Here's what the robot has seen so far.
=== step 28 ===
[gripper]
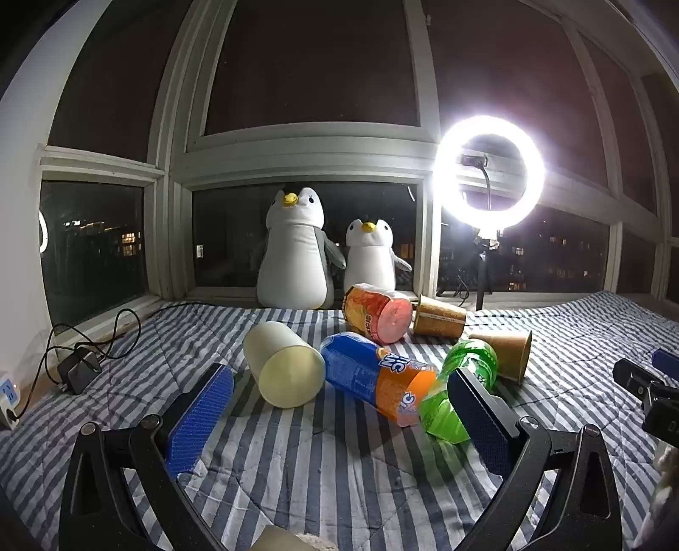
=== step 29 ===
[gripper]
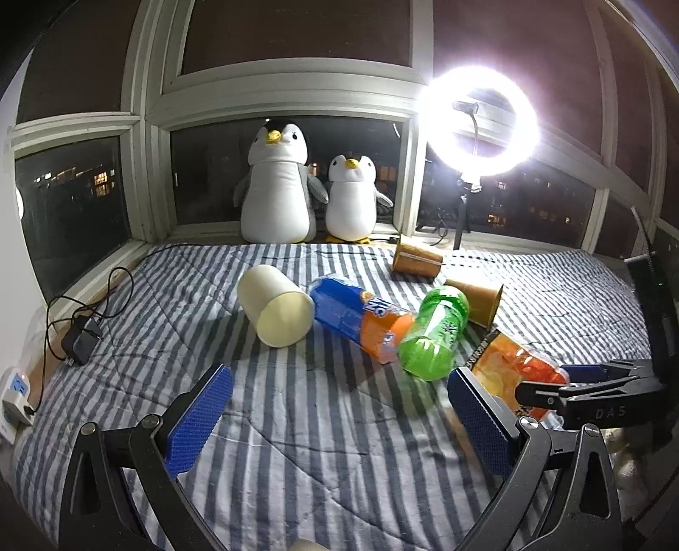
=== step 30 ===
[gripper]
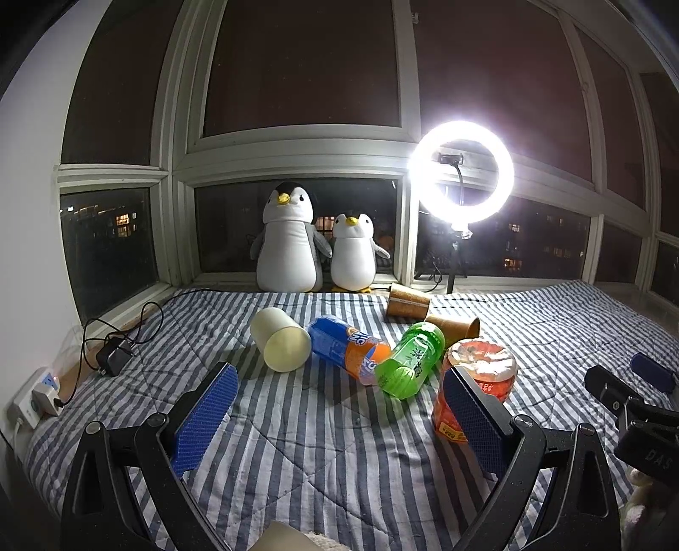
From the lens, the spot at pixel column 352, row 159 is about 634 mm away.
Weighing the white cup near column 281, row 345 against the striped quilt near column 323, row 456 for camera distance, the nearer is the striped quilt.
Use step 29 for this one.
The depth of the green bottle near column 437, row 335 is 247 mm.
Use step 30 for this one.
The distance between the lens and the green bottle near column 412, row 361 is 304 mm.
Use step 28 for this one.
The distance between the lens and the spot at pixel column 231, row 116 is 566 mm.
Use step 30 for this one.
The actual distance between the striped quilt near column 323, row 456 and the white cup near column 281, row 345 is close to 170 mm.
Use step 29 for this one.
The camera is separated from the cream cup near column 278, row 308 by 278 mm.
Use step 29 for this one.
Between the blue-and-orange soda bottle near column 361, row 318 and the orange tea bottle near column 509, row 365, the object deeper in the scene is the blue-and-orange soda bottle.
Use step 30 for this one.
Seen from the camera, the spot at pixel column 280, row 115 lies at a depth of 613 mm.
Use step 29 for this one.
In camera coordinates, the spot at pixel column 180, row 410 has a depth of 70 mm.
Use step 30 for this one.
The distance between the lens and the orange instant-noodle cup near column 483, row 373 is 212 mm.
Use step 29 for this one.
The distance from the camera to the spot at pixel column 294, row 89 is 462 mm.
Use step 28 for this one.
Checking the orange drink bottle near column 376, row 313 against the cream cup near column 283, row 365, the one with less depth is the cream cup.
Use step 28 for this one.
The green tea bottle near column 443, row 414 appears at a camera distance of 195 mm.
